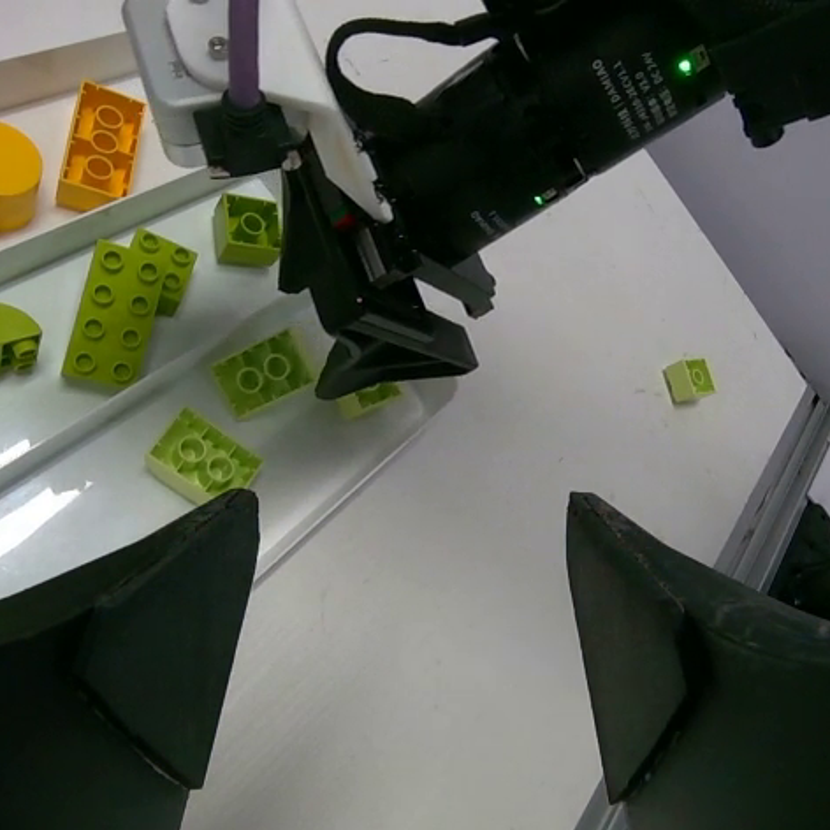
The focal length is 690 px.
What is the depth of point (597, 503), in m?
0.133
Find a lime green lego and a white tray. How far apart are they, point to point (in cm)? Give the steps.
Lime green lego: at (197, 461), depth ≈ 32.6 cm
White tray: at (18, 479), depth ≈ 30.1 cm
Gap across the image ≈ 7.2 cm
Depth gap = 32.6 - 30.1 = 2.5 cm
Straight-line distance = sqrt(gap across the image^2 + depth gap^2) = sqrt(7.2^2 + 2.5^2) = 7.6 cm
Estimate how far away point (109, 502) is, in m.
0.319
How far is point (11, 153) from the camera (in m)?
0.310
